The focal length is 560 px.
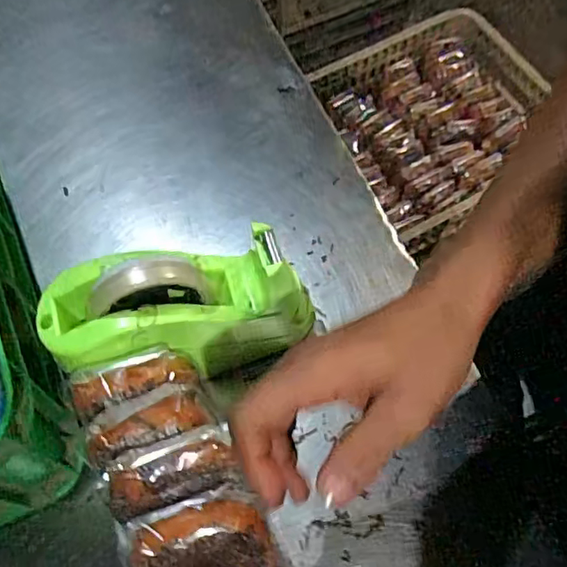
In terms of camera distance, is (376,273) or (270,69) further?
(270,69)

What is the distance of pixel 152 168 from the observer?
57.6cm

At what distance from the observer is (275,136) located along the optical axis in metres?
0.605

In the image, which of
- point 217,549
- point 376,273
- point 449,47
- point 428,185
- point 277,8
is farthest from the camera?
point 277,8

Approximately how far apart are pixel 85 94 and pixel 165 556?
0.496 m

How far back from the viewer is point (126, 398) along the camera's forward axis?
1.231ft

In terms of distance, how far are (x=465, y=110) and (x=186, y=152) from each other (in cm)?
83.2

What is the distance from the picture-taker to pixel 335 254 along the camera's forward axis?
1.737 feet

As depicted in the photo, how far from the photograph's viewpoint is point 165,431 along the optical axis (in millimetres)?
360

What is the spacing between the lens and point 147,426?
0.360 meters

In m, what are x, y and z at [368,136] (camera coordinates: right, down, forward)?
(0.171, -0.284, 1.235)

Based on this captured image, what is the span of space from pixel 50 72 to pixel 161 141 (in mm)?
179

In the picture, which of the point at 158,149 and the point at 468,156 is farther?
the point at 468,156

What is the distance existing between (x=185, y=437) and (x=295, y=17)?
139.6 cm

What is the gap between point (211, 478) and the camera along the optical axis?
0.350 meters

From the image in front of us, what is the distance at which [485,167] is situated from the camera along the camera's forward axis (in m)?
1.167

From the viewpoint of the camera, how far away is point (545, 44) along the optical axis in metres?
2.109

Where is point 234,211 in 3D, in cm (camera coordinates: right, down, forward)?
(-4.8, -6.4, 55.8)

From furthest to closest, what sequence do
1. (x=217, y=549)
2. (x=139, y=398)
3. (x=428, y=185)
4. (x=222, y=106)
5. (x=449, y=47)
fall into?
1. (x=449, y=47)
2. (x=428, y=185)
3. (x=222, y=106)
4. (x=139, y=398)
5. (x=217, y=549)

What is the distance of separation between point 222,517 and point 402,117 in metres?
1.070

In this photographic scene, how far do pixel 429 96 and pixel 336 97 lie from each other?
195mm

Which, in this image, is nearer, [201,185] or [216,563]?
[216,563]

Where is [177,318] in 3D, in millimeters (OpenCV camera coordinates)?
(-75, 27, 395)
